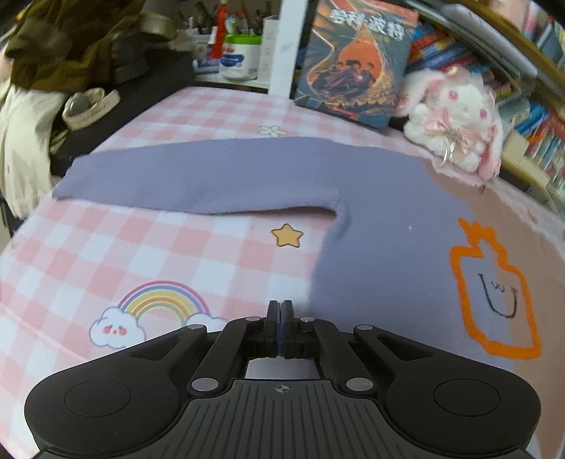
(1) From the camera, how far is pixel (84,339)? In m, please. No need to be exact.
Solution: 0.13 m or so.
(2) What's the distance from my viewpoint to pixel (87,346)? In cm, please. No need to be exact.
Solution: 12 cm or so.
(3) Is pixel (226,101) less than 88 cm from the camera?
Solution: Yes
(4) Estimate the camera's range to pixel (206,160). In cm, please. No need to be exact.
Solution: About 25 cm from the camera.
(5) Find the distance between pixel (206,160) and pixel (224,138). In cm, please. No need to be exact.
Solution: Somewhere around 6 cm.
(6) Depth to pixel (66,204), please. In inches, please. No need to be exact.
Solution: Pixel (66,204) sits about 8 in away.
